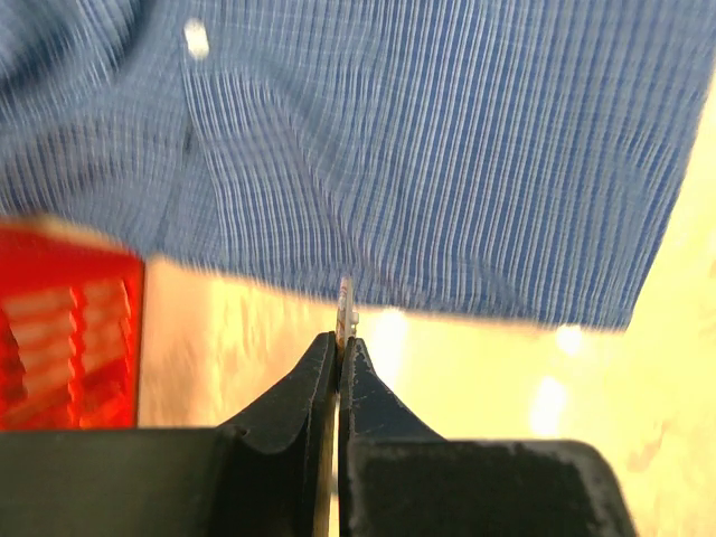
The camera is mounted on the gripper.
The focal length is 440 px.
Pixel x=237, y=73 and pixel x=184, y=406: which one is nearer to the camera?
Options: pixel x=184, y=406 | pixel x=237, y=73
pixel x=237, y=73
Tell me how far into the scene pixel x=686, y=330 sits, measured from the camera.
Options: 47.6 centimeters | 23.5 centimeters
23.5 centimeters
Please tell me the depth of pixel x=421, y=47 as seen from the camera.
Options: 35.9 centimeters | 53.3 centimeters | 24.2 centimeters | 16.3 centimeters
24.2 centimeters
